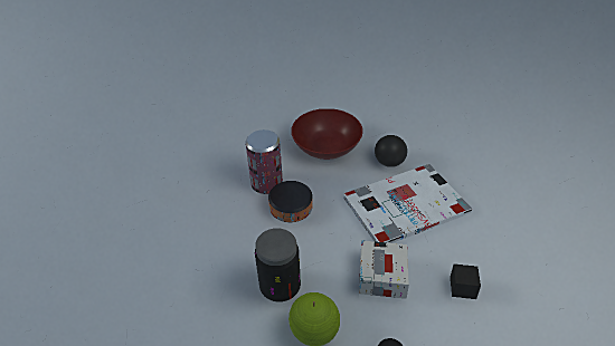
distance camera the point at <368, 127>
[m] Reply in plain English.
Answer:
It's 1.174 m away.
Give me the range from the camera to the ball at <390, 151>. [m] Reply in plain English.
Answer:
It's roughly 1.033 m from the lens.
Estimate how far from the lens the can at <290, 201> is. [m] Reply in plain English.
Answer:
Approximately 0.966 m.
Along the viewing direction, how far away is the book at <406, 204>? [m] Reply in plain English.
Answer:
Looks like 0.987 m.
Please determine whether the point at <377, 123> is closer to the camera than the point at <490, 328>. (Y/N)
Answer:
N
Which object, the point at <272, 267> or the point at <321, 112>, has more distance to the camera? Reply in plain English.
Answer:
Farther: the point at <321, 112>
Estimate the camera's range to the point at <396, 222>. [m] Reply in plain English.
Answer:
0.956 m or so.
